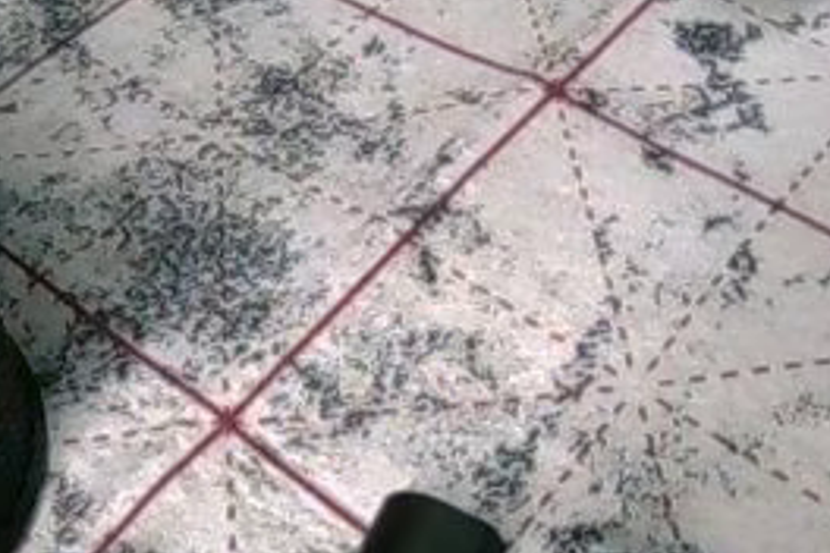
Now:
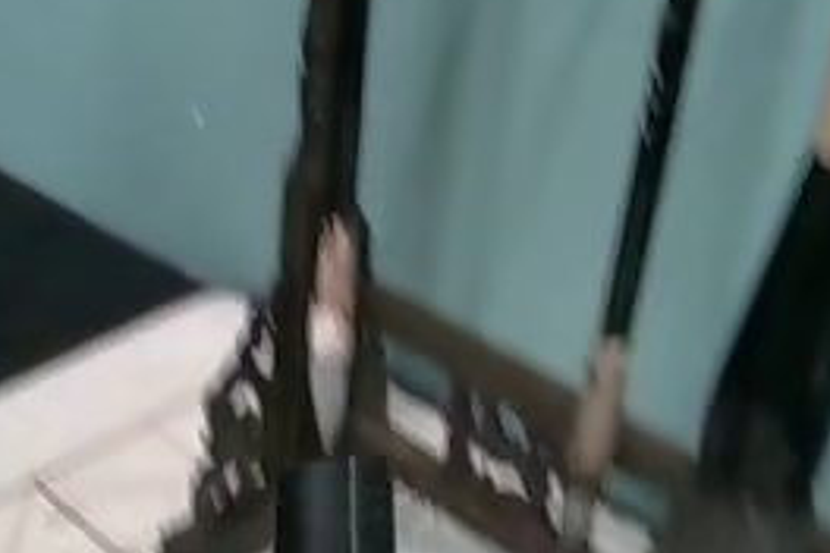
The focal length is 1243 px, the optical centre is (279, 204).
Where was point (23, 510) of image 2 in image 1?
out of view
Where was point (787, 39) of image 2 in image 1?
out of view
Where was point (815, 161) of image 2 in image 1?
out of view
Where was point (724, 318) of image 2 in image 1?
out of view
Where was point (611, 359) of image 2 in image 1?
out of view
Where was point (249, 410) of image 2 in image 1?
out of view
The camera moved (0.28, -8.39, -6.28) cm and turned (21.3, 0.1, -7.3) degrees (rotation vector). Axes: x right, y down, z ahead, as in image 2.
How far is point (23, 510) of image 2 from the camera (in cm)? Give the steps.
Same point in image 1: out of view, so can't triangulate
Depth by eye ≈ 42.1 cm
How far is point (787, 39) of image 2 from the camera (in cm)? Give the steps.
Same point in image 1: out of view, so can't triangulate
Depth by eye ≈ 35.0 cm
